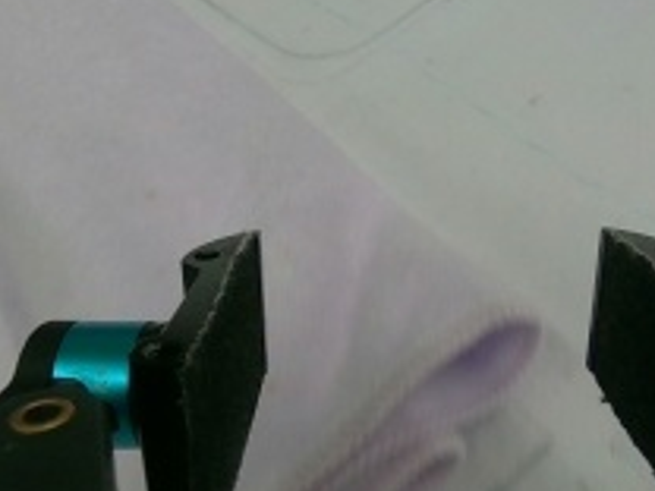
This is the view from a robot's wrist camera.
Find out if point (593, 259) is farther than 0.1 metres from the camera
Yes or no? yes
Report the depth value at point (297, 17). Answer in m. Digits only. 0.247
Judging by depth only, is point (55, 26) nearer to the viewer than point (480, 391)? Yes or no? no
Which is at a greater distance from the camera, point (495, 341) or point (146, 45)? point (146, 45)
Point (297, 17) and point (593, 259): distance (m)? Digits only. 0.138
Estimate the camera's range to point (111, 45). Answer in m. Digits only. 0.262
